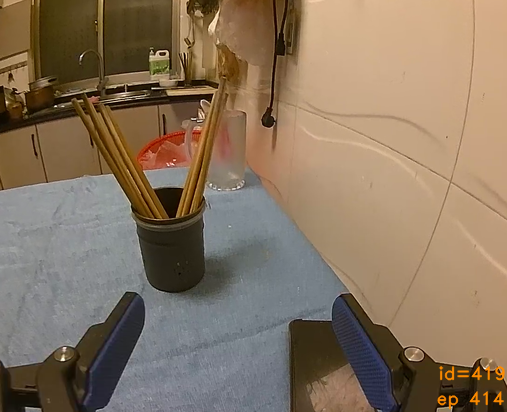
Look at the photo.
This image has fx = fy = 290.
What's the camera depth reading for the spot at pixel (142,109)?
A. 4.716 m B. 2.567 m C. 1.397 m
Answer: C
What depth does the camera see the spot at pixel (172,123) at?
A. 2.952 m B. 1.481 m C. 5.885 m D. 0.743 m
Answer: B
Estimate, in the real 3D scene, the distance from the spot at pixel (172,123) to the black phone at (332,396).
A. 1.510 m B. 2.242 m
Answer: A
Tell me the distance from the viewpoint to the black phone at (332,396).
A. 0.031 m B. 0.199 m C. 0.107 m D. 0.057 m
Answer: B
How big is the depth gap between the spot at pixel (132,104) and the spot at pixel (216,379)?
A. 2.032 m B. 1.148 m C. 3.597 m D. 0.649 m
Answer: B
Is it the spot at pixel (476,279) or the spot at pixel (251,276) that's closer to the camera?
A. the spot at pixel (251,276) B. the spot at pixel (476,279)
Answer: B
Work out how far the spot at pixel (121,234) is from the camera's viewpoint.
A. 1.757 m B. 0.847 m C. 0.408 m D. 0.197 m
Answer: C
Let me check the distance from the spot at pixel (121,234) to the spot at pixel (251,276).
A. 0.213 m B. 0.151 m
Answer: A
